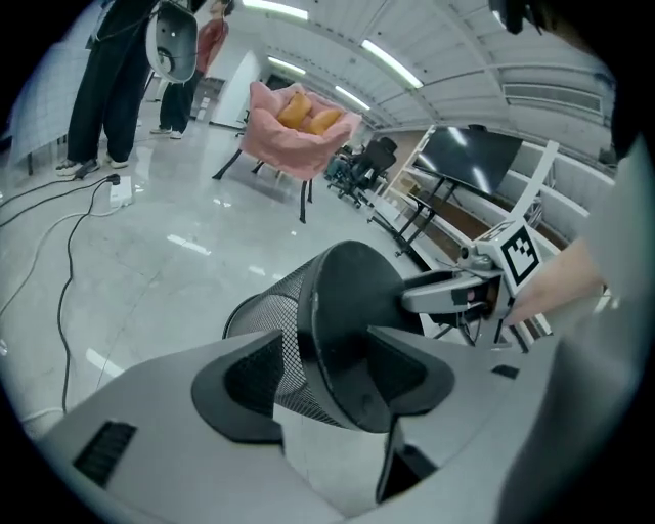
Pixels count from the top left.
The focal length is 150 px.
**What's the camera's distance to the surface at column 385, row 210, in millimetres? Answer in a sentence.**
The estimated depth of the surface at column 385, row 210 from the camera is 3399 mm.

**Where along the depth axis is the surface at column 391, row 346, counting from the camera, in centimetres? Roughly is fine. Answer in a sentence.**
The surface at column 391, row 346 sits 6 cm from the camera.

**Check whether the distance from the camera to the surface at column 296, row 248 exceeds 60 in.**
No

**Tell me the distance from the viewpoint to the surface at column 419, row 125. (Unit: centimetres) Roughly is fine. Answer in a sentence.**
The distance from the camera to the surface at column 419, row 125 is 318 cm.

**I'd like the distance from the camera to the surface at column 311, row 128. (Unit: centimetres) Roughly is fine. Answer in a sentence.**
The estimated depth of the surface at column 311, row 128 from the camera is 84 cm.

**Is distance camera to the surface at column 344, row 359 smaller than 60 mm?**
No

